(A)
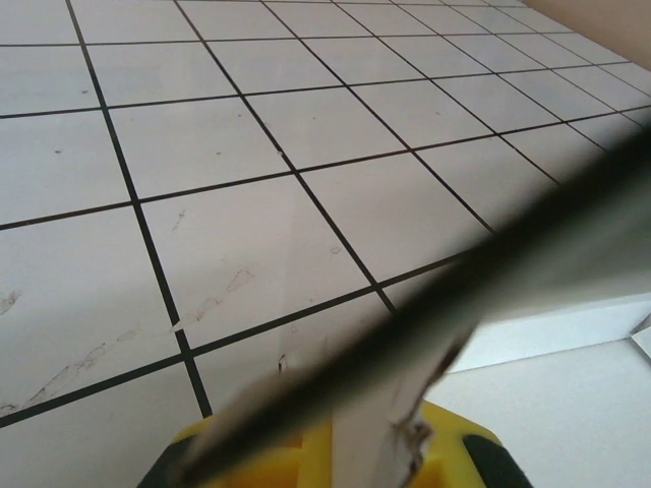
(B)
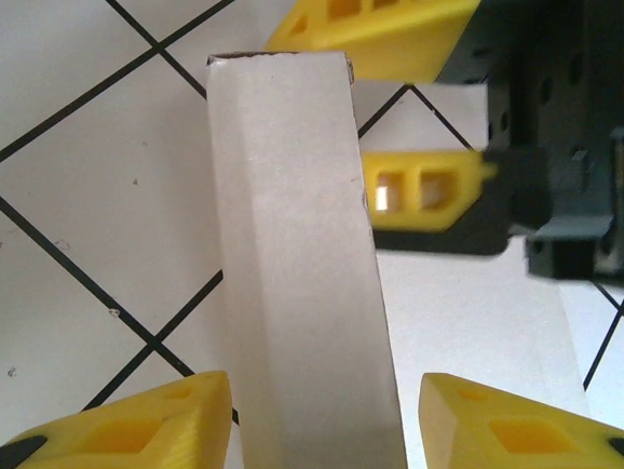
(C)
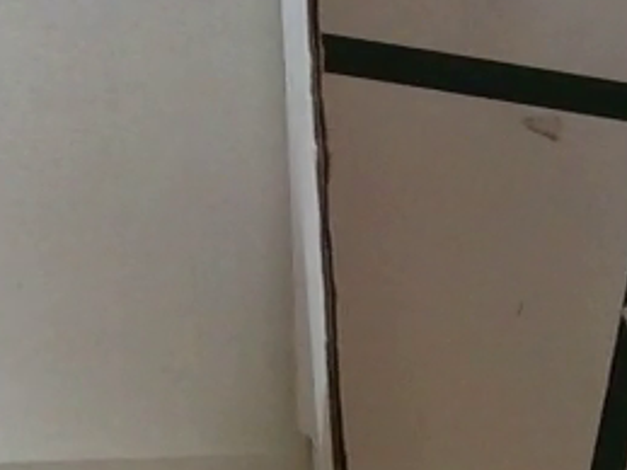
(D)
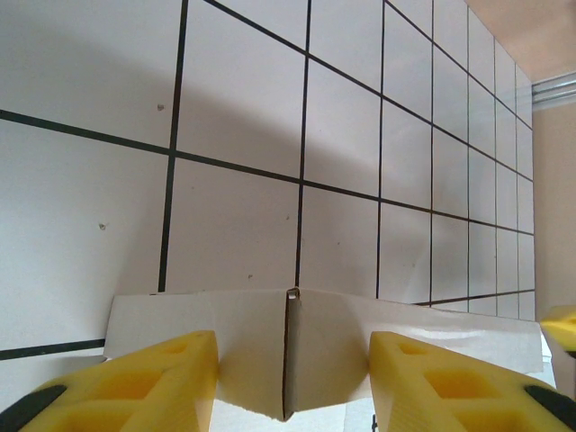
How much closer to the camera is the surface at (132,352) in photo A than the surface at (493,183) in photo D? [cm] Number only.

35.9

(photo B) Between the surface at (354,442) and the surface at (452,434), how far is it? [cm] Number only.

2.0

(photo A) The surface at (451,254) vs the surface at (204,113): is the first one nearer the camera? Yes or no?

Yes

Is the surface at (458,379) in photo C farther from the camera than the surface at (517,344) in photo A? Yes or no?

No

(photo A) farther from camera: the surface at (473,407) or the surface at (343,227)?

surface at (343,227)

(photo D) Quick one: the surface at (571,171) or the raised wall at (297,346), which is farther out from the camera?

surface at (571,171)

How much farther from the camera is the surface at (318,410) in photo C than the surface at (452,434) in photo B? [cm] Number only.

3.2

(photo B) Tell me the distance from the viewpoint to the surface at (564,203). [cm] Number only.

9.6

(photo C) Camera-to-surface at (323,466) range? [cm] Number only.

10.4

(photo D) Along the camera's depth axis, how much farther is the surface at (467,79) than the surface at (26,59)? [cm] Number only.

32.1

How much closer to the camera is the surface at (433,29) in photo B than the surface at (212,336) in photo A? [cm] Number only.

6.4

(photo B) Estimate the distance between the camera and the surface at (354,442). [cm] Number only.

8.3

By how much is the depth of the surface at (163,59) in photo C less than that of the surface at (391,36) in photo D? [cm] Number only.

25.3

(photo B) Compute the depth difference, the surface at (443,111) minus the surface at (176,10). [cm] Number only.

4.1

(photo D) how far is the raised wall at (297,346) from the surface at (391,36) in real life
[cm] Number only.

36.2

